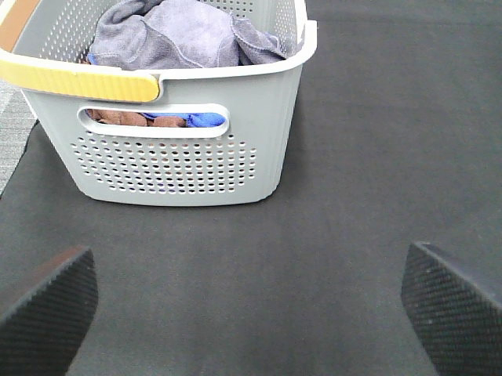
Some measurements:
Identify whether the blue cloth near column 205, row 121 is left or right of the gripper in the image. left
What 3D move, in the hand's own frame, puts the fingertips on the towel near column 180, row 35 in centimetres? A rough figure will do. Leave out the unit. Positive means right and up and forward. -8, 6, 43
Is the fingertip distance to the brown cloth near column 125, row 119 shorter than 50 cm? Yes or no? yes
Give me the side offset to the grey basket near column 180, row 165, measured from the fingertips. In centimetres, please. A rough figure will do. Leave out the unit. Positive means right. -6
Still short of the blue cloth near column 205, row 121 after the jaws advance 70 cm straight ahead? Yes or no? no
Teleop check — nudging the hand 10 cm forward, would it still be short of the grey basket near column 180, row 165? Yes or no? yes
